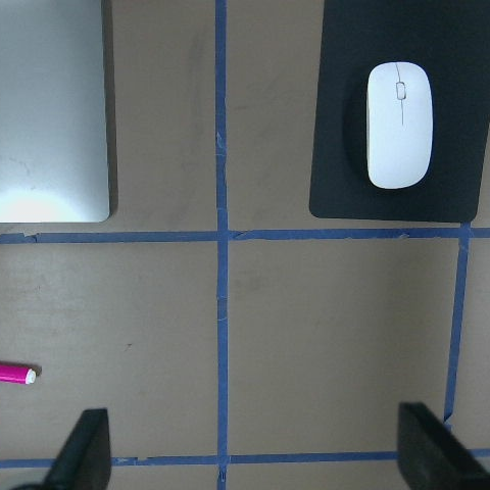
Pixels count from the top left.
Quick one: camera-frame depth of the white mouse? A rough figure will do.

~42 centimeters

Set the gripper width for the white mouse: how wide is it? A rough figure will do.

~6 centimeters

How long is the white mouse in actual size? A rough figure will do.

~11 centimeters

